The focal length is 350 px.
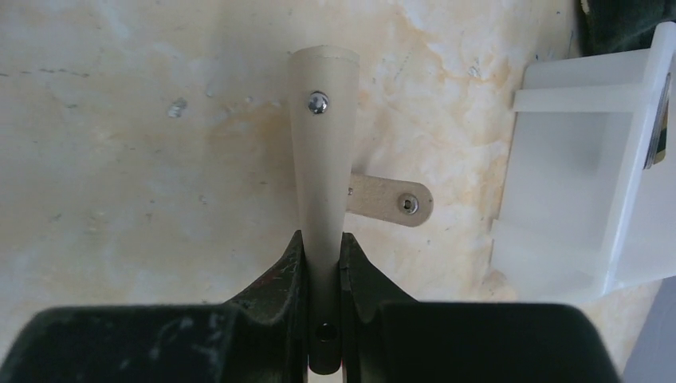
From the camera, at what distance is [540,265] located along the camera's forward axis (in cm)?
21.9

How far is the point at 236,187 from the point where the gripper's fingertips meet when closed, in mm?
50

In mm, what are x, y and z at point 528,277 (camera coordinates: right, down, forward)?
(128, 56, 230)

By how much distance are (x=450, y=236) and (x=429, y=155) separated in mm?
61

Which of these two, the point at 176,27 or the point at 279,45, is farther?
the point at 279,45

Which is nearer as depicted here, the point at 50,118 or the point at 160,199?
the point at 50,118

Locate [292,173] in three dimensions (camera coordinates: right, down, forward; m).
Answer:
(-0.023, -0.010, 0.171)

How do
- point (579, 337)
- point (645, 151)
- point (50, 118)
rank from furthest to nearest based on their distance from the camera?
1. point (645, 151)
2. point (50, 118)
3. point (579, 337)

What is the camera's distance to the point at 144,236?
14.6cm

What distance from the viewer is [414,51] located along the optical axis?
0.190 metres

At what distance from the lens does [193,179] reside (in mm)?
150

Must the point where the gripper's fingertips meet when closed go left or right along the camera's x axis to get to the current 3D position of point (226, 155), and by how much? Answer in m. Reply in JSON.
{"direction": "left", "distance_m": 0.046}

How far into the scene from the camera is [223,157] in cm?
15.4

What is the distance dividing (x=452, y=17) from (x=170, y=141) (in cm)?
16.7

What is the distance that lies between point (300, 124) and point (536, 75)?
19.8cm

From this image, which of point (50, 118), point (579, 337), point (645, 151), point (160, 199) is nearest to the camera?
point (579, 337)

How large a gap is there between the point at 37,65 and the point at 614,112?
26.0 centimetres

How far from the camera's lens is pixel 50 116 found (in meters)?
0.123

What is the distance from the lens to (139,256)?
146mm

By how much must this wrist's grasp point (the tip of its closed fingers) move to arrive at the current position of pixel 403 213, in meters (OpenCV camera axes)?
(0.035, -0.011, 0.016)

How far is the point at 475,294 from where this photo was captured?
0.261 meters

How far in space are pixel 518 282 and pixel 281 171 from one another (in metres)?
0.183

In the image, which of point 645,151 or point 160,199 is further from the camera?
point 645,151

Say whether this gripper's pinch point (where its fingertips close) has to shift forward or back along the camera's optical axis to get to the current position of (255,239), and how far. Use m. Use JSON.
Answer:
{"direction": "forward", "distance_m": 0.021}

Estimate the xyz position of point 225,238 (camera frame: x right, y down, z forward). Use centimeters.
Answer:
(-5.3, 2.1, 16.2)

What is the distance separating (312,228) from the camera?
109 mm

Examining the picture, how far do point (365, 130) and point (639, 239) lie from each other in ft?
0.782
